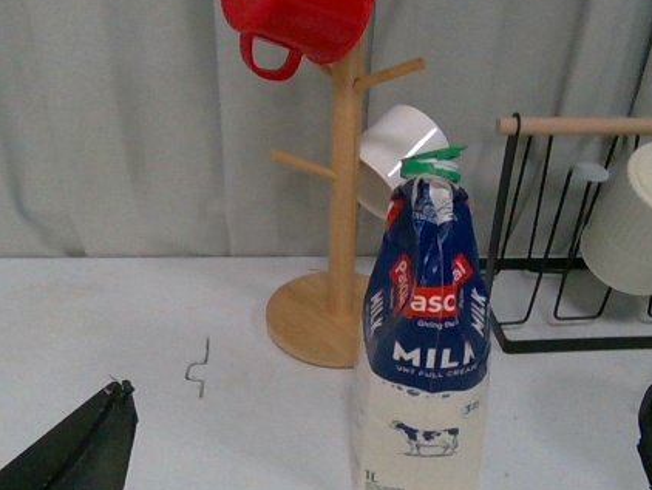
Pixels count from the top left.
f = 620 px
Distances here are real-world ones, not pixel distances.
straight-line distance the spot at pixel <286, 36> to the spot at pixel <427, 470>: 26.6 cm
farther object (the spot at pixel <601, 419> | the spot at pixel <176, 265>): The spot at pixel <176, 265>
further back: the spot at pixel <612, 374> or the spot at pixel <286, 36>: The spot at pixel <612, 374>
